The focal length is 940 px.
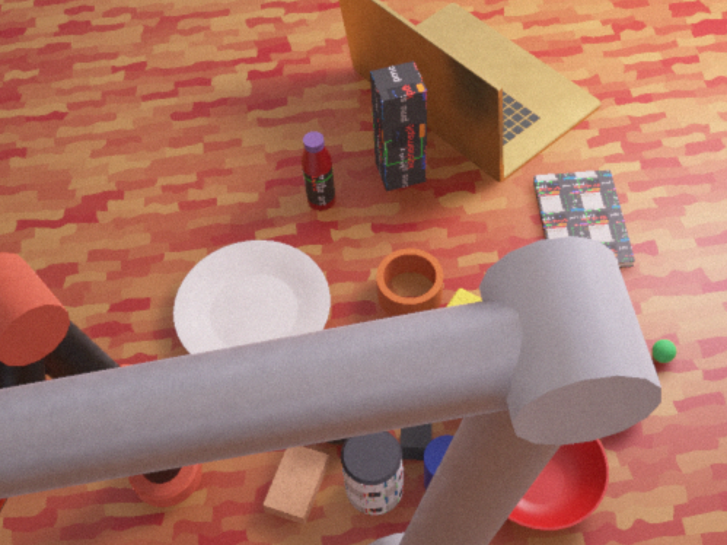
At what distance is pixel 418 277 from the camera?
1.40 meters

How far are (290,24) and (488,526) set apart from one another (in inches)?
46.56

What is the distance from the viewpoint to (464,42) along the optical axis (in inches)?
65.33

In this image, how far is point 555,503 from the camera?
1.20 metres

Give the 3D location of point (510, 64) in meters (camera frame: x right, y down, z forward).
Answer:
(0.254, -0.358, 1.623)

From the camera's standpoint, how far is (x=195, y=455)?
59.9 cm

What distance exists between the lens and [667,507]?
119.2 cm

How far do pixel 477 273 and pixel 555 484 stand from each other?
1.109 ft

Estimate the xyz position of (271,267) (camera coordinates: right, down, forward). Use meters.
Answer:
(-0.138, -0.008, 1.415)

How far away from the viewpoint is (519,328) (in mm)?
581

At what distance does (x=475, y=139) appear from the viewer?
4.767 ft

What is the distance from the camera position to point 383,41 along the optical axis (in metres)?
1.48

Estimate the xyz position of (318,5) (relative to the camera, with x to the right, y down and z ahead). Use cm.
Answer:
(-8.5, -50.1, 175.3)

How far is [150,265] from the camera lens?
1.44m

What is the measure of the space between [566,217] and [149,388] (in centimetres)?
96.0

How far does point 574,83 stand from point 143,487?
95.3cm
